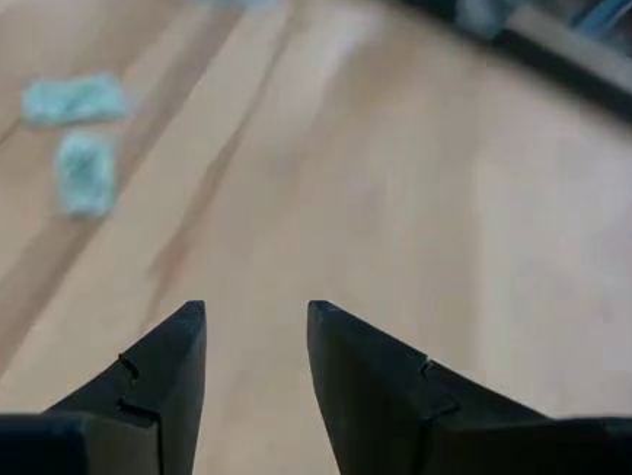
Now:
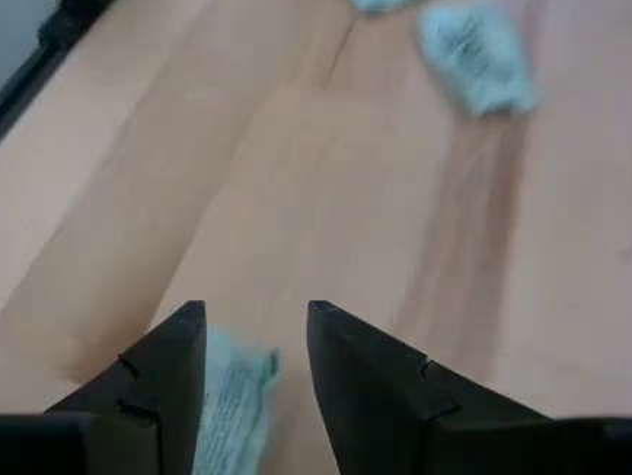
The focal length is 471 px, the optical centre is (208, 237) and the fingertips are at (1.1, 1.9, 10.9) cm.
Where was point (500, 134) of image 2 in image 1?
[77, 231]
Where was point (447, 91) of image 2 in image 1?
[55, 194]
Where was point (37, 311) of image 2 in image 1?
out of view
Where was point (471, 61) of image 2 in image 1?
[79, 178]
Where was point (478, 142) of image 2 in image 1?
[59, 233]
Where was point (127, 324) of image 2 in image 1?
out of view
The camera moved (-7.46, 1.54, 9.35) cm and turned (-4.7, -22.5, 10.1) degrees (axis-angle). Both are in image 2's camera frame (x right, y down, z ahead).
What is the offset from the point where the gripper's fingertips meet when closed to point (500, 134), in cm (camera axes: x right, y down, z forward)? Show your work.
Same point in image 1: (77, 231)
Lens distortion: small
Corrected for the turn = (77, 231) rotated by (4.7, 22.5, -10.1) degrees = (262, 199)
Parallax in x = 262 − 500 = -238 px
Pixels from centre = 262 − 208 = 54 px
Depth = (focal length × move right − pixels from centre × move ahead) ÷ parallax = (471 × (-7.46) − 54 × 9.35) ÷ (-238) = (-3513.66 − 504.9) ÷ (-238) = -4018.56 ÷ (-238) = 16.9 cm
Right of the camera = (x − centre x) × depth ÷ focal length = (500 − 208) × 16.9 ÷ 471 = 10.5 cm
Down from the camera = (y − centre y) × depth ÷ focal length = (134 − 237) × 16.9 ÷ 471 = -3.7 cm
Offset = (right, down, depth) − fingertips = (10.5, -3.7, 16.9) − (1.1, 1.9, 10.9) = (9.4, -5.6, 6.0) cm
Between the fingers? no
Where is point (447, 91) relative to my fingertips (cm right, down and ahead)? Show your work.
Same point in image 1: (55, 194)
Lens distortion: small
Corrected for the turn = (55, 194) rotated by (4.7, 22.5, -10.1) degrees = (236, 168)
Parallax in x = 236 − 447 = -211 px
Pixels from centre = 236 − 208 = 28 px
Depth = (focal length × move right − pixels from centre × move ahead) ÷ parallax = (471 × (-7.46) − 28 × 9.35) ÷ (-211) = (-3513.66 − 261.8) ÷ (-211) = -3775.46 ÷ (-211) = 17.9 cm
Right of the camera = (x − centre x) × depth ÷ focal length = (447 − 208) × 17.9 ÷ 471 = 9.1 cm
Down from the camera = (y − centre y) × depth ÷ focal length = (91 − 237) × 17.9 ÷ 471 = -5.5 cm
Offset = (right, down, depth) − fingertips = (9.1, -5.5, 17.9) − (1.1, 1.9, 10.9) = (8.0, -7.4, 7.0) cm
Between the fingers? no
